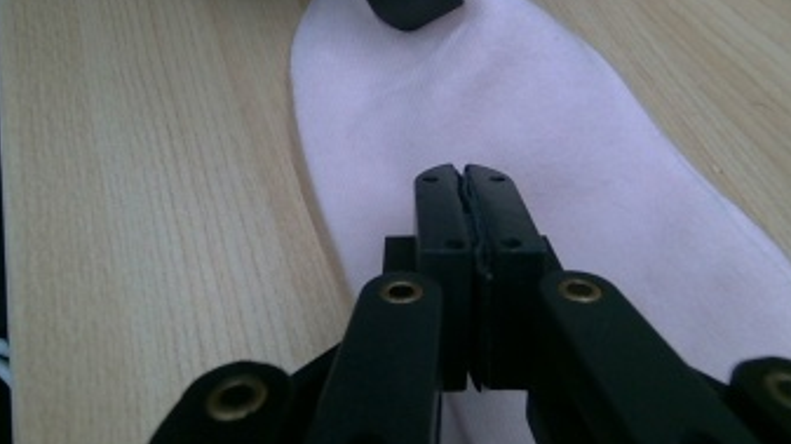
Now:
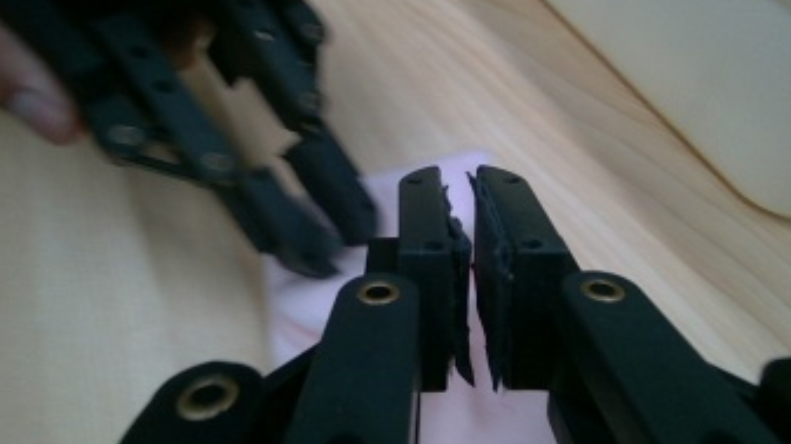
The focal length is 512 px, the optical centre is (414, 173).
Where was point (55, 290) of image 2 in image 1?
[115, 114]
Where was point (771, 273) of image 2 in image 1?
out of view
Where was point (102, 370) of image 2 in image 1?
[179, 212]
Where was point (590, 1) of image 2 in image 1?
out of view
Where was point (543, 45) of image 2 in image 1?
out of view
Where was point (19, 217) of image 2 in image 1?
[67, 28]
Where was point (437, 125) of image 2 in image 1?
out of view
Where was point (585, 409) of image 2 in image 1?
on the gripper
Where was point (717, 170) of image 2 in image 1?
out of view
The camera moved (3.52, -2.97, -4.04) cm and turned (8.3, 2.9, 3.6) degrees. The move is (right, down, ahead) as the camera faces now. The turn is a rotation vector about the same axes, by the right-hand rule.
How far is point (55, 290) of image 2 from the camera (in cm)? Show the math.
Match in image 1: (115, 114)
Lens distortion: small
Without the rotation = (115, 114) rotated by (-8.3, -2.9, -3.6) degrees = (79, 208)
Parallax in y = 208 - 290 = -82 px
Pixels from centre = 208 - 173 = 35 px
Depth = (focal length × move down - pixels from centre × move ahead) / parallax = (512 × (-2.97) - 35 × (-4.04)) / (-82) = (-1520.64 - (-141.4)) / (-82) = -1379.24 / (-82) = 16.8 cm
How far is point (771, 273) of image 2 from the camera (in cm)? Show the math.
Match in image 1: out of view, so can't triangulate
Estimated depth ≈ 17.8 cm
